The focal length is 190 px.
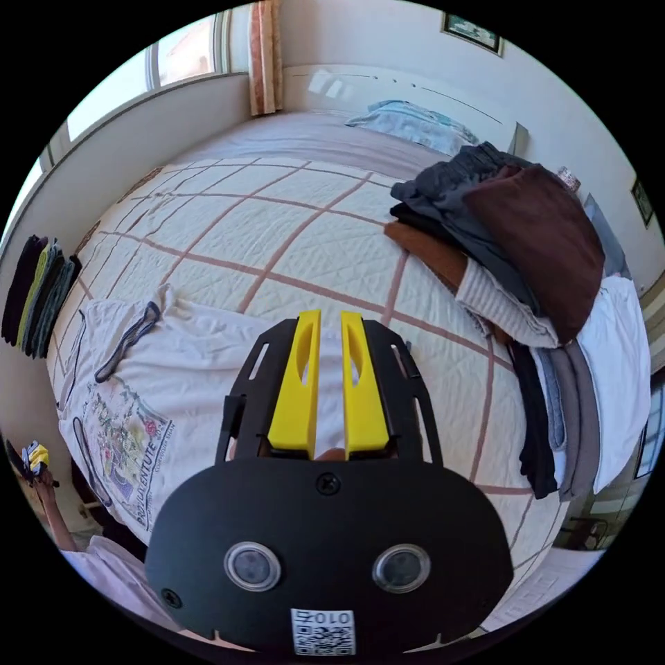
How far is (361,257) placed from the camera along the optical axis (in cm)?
31.4

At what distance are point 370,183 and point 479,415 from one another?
1.933 feet

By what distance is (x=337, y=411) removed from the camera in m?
0.220

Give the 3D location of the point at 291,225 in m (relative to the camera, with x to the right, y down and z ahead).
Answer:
(-0.082, -0.221, 0.336)

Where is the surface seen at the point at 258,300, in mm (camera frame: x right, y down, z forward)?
(-110, -57, 269)

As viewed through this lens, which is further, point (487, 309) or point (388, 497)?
point (487, 309)

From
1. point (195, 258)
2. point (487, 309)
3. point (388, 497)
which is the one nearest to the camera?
point (388, 497)

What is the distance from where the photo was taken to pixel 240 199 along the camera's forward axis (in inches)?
14.57

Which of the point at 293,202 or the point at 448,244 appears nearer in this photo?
the point at 448,244

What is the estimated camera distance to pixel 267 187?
0.395 meters

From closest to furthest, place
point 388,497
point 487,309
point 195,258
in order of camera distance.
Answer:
point 388,497
point 487,309
point 195,258

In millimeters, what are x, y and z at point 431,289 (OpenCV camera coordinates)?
(170, -85, 302)

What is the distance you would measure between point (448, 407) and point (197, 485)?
28.0cm

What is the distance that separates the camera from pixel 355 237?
333 millimetres

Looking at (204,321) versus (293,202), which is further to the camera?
(293,202)

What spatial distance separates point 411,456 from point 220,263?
36.9 cm

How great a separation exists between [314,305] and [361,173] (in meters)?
0.497

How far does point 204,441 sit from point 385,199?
599mm

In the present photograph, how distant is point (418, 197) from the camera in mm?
268

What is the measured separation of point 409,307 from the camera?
0.927 ft

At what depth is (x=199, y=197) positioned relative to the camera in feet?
1.254

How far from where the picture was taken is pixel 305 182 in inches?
16.10

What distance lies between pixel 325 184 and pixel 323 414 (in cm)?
52.5
